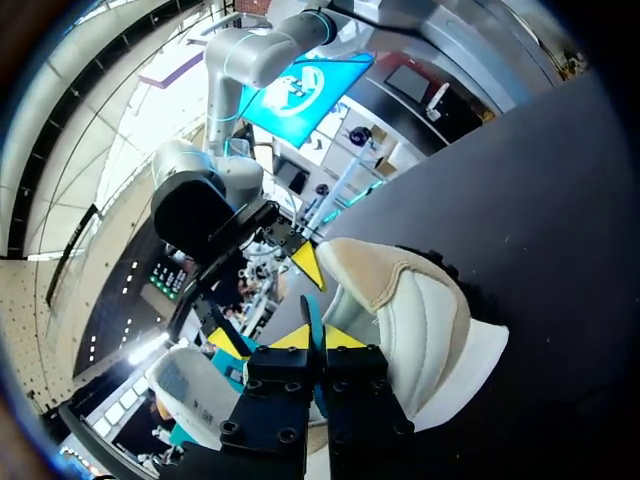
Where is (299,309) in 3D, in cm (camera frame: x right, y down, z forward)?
(-5.5, 19.1, 60.6)

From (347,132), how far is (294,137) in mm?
2508

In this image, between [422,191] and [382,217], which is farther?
[382,217]

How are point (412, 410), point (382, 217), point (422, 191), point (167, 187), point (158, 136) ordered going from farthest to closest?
1. point (158, 136)
2. point (382, 217)
3. point (422, 191)
4. point (167, 187)
5. point (412, 410)

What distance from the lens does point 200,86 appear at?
3247 mm

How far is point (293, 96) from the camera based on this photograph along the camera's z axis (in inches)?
47.94

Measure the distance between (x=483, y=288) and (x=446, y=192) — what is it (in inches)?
6.96

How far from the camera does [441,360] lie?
0.240 ft

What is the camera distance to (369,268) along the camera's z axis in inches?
3.62

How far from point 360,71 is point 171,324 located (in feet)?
23.116

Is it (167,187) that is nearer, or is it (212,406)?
(212,406)

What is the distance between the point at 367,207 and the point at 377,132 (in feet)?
8.673

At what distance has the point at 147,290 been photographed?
466.2cm

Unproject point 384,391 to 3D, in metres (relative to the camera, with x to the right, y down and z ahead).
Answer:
(0.024, 0.053, 0.061)

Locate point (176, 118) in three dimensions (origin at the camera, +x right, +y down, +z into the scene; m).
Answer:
(-3.410, -3.054, 3.560)

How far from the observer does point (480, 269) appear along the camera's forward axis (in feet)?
0.450

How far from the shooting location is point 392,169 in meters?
1.888

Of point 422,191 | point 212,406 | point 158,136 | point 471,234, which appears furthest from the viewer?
point 158,136

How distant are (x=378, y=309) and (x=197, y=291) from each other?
179mm

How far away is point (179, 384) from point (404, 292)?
13.8 centimetres

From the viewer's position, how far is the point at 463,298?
0.298ft

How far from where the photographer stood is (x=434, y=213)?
0.257m

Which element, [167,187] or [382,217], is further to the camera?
[382,217]
